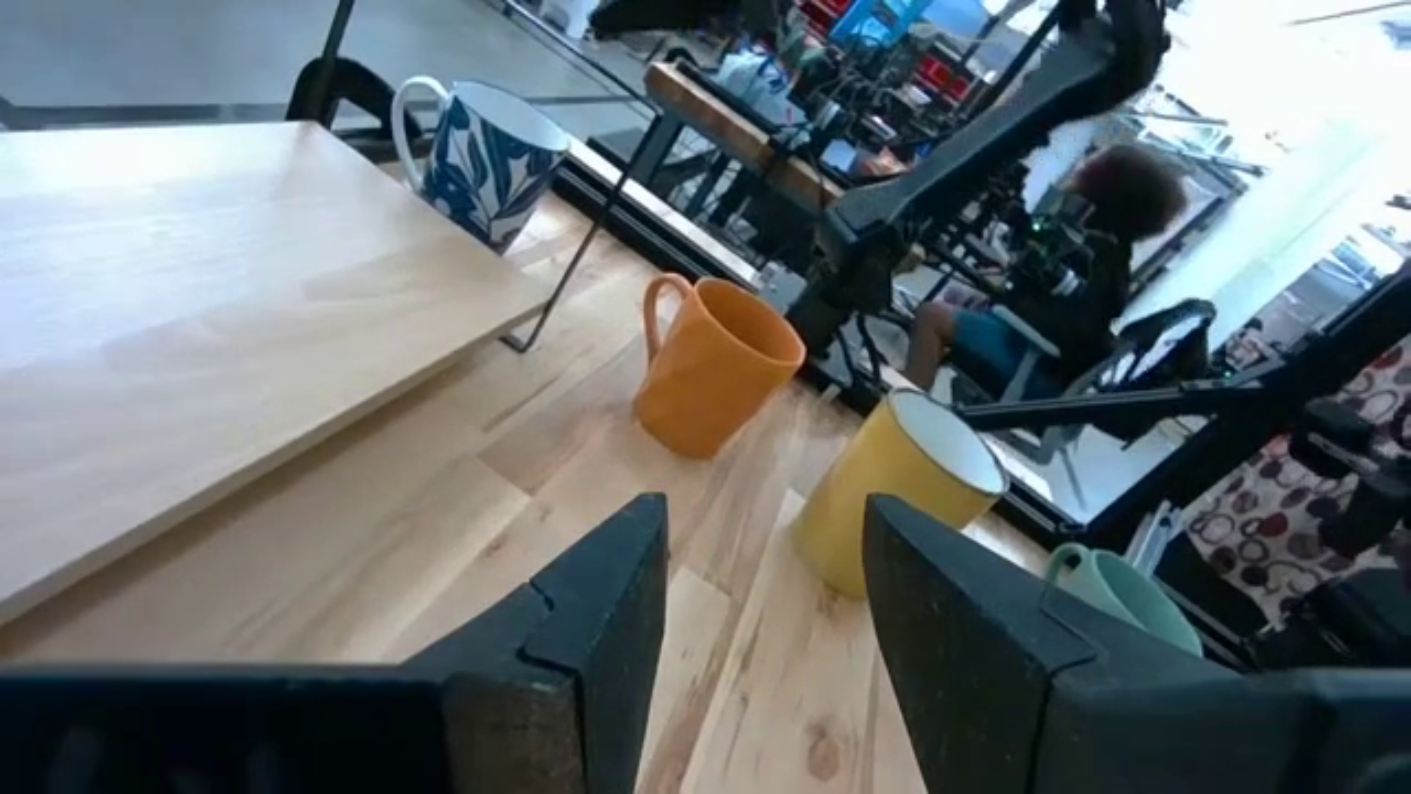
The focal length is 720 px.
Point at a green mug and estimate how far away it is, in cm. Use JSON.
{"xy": [1105, 581], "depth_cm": 51.4}
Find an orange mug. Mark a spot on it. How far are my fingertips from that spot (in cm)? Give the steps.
Where the fingertips would meet: pixel (776, 528), depth: about 11.0 cm
Orange mug: pixel (728, 360), depth: about 44.6 cm
Forward = object depth - fingertip depth = 44.6 - 11.0 = 33.6 cm
Right of the fingertips: about 0.2 cm
Down from the fingertips: about -4.6 cm
Distance = sqrt(forward^2 + right^2 + down^2) = sqrt(33.6^2 + 0.2^2 + (-4.6)^2) = 33.9 cm
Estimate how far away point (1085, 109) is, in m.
0.609
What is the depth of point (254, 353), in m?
0.290
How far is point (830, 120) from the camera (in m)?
1.964
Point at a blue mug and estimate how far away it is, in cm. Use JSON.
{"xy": [501, 144], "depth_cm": 46.0}
